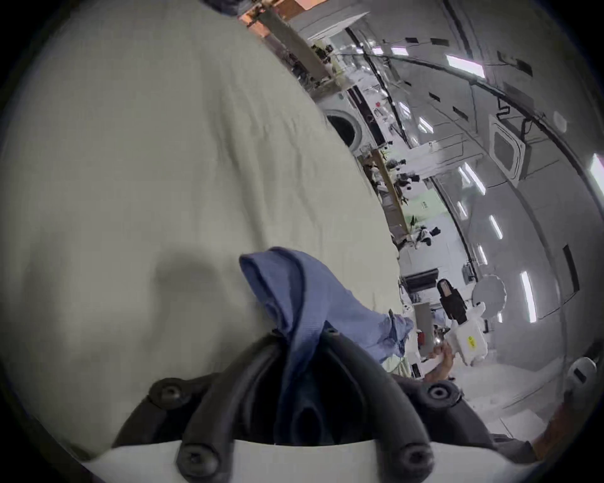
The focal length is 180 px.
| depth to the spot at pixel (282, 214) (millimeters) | 215 |
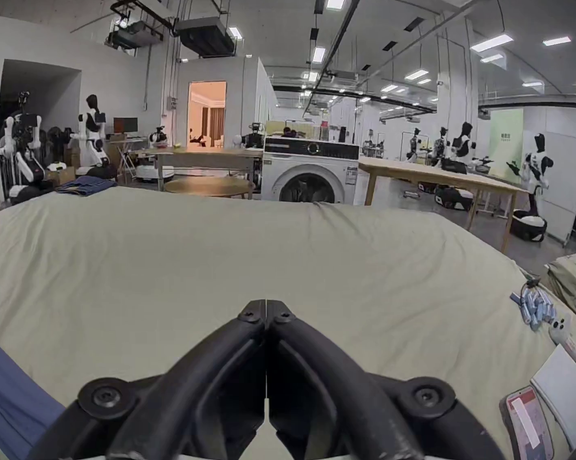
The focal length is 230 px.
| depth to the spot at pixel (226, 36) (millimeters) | 4132 |
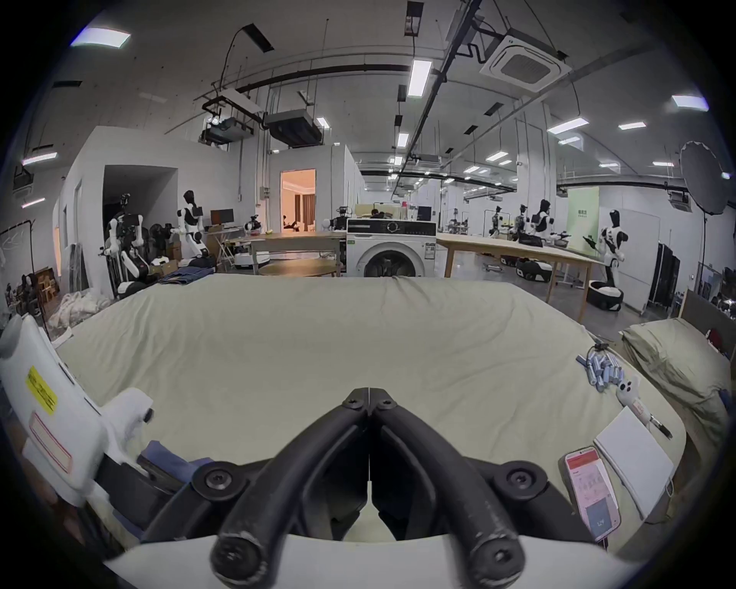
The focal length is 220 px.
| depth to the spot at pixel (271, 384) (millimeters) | 338 |
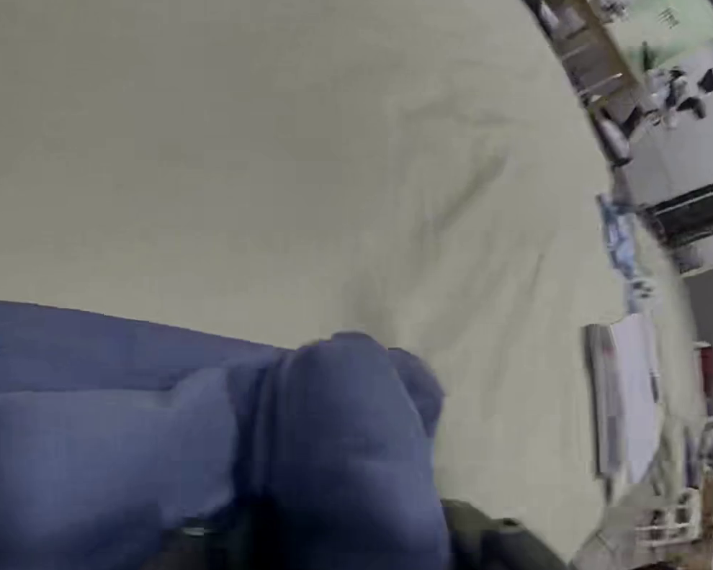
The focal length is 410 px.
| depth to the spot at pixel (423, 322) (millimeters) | 218 |
